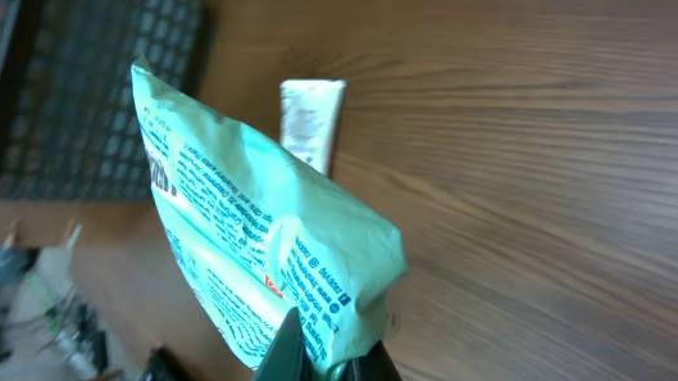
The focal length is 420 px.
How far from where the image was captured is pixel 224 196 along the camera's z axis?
0.106 m

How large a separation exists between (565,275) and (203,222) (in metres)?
0.318

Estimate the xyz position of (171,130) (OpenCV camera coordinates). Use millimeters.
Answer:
(-46, -17, 113)

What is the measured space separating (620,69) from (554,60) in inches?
2.01

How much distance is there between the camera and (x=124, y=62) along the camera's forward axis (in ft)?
1.839

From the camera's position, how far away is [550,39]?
1.218 ft

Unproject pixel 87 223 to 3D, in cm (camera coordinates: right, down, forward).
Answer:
(-52.4, 6.9, 84.8)

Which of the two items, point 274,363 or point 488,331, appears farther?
point 488,331

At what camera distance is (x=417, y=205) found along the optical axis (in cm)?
42.3

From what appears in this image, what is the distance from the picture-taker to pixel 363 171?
467mm

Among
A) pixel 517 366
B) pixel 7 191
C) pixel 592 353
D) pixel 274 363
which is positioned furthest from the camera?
pixel 7 191

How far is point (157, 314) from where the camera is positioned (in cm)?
65.8

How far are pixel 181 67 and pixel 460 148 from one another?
45.6 cm

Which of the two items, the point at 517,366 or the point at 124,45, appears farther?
the point at 124,45

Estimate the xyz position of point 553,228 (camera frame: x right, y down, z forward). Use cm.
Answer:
(17.7, 3.2, 34.9)

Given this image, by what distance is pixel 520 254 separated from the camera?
36.0 centimetres

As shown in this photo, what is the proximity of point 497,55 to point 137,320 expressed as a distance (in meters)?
0.664

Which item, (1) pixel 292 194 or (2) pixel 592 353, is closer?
(1) pixel 292 194

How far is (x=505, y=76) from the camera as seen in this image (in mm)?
390

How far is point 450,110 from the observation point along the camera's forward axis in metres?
0.416

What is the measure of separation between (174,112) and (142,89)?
0.019m

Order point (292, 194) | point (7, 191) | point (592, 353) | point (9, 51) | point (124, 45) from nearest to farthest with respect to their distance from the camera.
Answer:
point (292, 194), point (592, 353), point (9, 51), point (7, 191), point (124, 45)

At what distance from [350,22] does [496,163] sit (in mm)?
259
